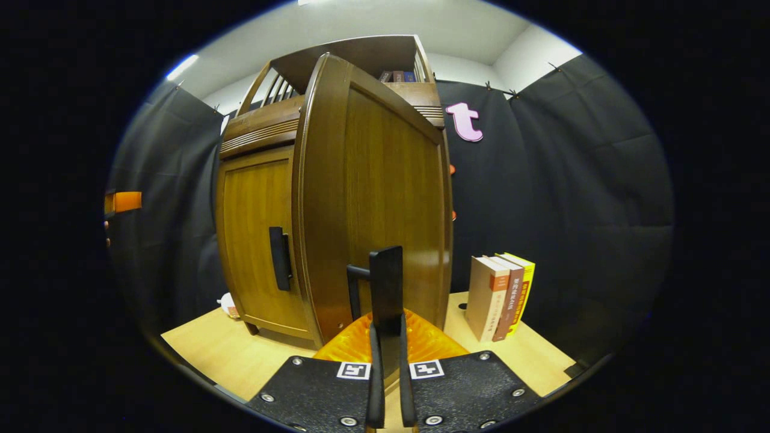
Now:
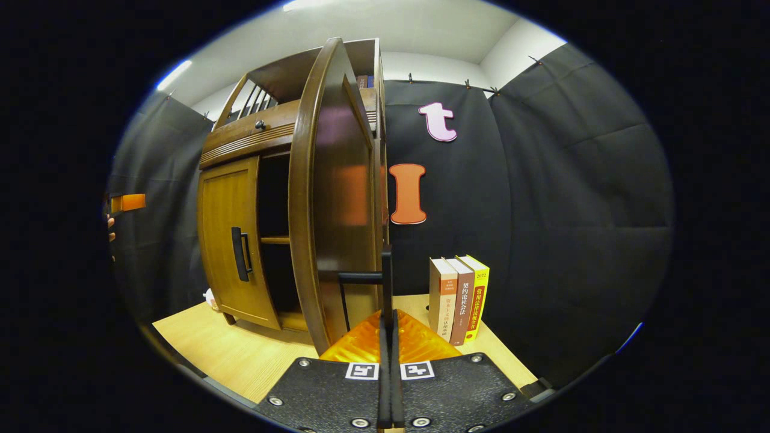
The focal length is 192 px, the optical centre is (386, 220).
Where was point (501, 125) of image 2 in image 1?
[522, 127]
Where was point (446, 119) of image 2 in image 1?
[472, 119]
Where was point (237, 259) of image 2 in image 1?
[277, 264]
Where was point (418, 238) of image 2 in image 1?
hidden
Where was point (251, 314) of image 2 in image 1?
[283, 325]
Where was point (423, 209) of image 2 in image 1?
[454, 207]
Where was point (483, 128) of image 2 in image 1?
[507, 130]
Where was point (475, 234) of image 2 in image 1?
[503, 233]
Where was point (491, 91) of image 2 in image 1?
[510, 94]
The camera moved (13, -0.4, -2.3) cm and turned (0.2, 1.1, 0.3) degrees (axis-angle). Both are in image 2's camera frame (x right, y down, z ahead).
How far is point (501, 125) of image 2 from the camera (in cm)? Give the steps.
In image 1: (522, 127)
Lens distortion: too large to triangulate
Depth by eye ≈ 90.0 cm
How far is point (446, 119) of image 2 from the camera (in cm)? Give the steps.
In image 1: (472, 119)
Lens distortion: too large to triangulate
Depth by eye ≈ 90.9 cm
